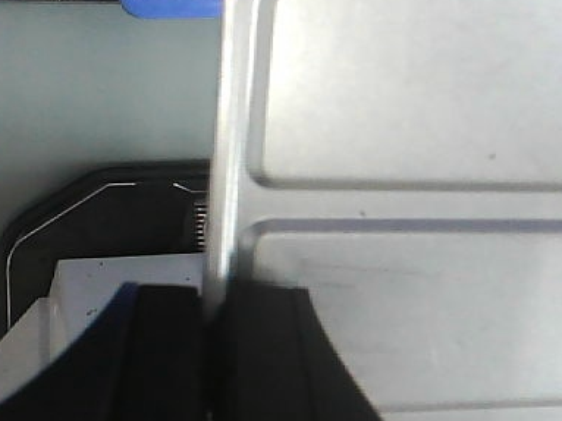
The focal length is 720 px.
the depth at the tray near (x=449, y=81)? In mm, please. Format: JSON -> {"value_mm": 132}
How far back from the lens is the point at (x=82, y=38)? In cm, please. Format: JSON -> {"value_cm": 91.4}
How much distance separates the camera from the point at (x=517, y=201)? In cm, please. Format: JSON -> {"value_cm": 14.3}
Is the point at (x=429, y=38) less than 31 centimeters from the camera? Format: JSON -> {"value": true}
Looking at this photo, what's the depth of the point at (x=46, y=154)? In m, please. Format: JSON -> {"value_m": 0.868}
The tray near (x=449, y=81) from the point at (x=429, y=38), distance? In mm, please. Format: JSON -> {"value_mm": 9}
